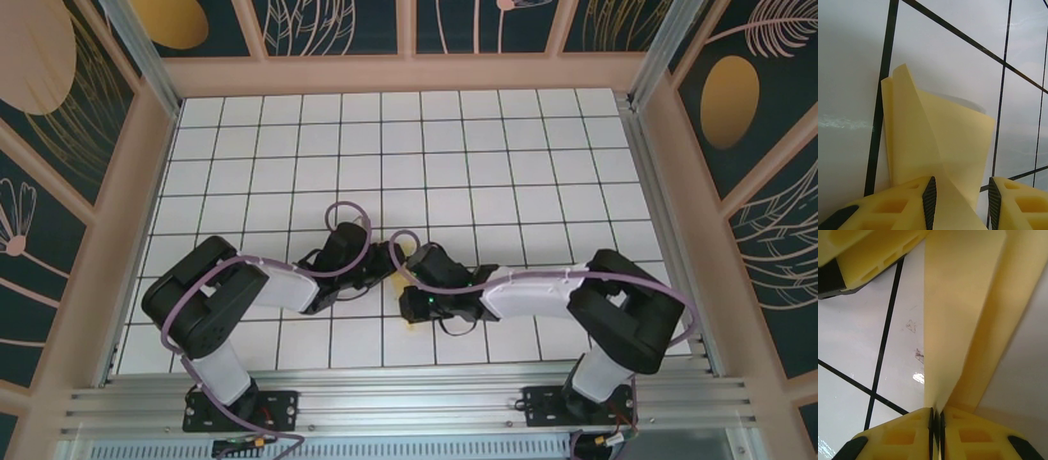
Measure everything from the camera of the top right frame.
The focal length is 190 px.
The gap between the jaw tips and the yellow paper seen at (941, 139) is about 3.4 cm.
